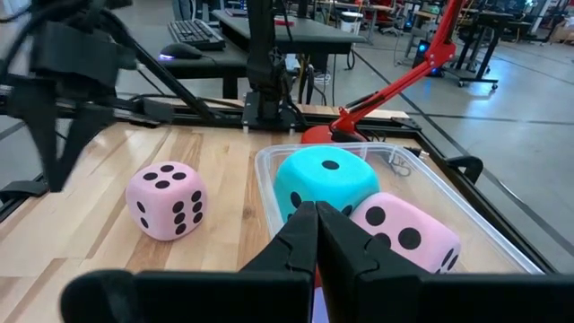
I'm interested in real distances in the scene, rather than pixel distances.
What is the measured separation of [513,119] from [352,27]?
3.10m

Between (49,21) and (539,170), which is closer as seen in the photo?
(49,21)

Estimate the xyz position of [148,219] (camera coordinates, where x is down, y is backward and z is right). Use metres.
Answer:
(0.072, -0.367, -0.175)

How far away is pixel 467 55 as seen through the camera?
4.42 m

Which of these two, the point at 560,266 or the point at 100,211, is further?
the point at 560,266

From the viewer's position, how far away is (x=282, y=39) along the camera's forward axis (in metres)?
0.99

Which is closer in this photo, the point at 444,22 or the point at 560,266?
the point at 444,22

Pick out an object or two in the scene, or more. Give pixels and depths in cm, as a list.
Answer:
- cyan die (325,183): 25.9 cm

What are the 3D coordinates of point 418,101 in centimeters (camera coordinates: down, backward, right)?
(-72.4, -348.7, 156.8)

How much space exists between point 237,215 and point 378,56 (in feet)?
16.80

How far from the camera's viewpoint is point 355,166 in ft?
0.93

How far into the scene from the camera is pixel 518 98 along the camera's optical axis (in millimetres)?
3951

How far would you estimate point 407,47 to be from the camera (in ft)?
16.22

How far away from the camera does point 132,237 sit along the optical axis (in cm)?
39.0

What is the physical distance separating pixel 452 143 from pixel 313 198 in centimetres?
282.6

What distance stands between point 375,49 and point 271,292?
18.807ft

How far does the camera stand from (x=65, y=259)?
35.1cm

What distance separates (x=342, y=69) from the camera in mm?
4030
